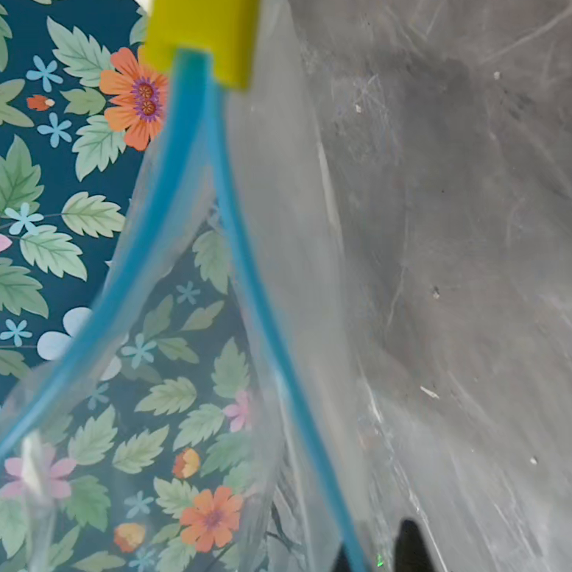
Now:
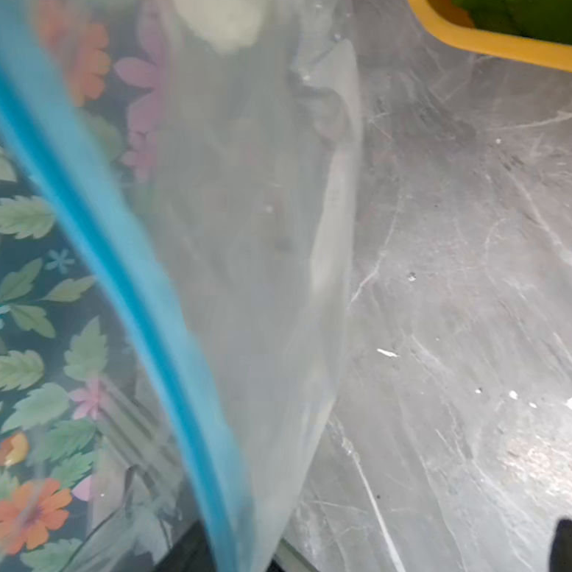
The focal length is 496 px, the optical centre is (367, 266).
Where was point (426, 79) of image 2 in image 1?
[404, 12]
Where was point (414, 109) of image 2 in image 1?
[399, 59]
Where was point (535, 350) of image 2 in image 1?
out of view
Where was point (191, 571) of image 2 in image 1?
on the gripper
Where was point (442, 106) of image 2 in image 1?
[425, 44]
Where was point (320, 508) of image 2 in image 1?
hidden
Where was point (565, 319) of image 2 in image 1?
out of view
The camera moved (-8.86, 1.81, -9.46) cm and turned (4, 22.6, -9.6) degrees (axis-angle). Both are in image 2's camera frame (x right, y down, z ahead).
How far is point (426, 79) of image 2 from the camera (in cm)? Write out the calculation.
In image 1: (404, 12)
Lens distortion: small, but non-square pixels can throw off triangulation
Estimated depth ~ 30.5 cm
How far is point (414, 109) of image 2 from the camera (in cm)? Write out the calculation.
In image 1: (399, 59)
Lens distortion: small, but non-square pixels can throw off triangulation
Estimated depth ~ 31.1 cm
